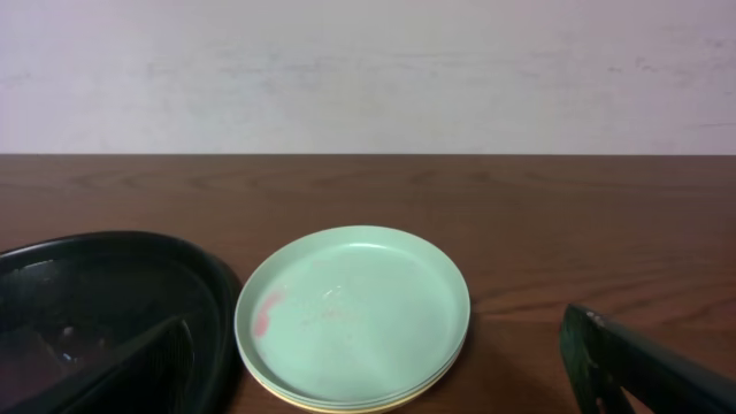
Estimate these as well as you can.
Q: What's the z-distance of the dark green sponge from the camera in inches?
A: I can't see the dark green sponge here.
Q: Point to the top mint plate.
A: <352, 313>
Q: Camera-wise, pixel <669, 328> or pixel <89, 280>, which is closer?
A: That would be pixel <669, 328>.
